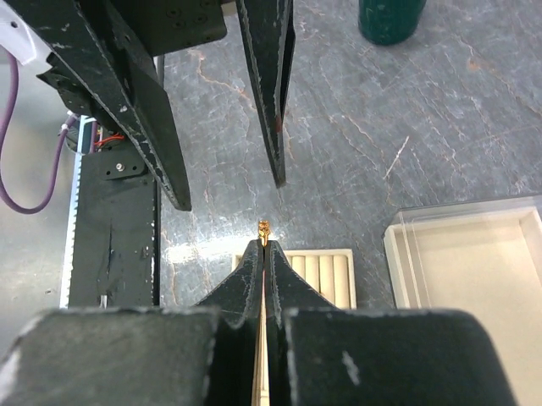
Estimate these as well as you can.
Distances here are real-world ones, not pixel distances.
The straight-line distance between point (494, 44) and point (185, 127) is 44 cm.
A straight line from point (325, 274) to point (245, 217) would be 12 cm long.
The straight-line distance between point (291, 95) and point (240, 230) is 21 cm.
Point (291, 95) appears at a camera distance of 47 cm.
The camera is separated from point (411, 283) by 31 cm.
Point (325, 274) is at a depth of 36 cm.
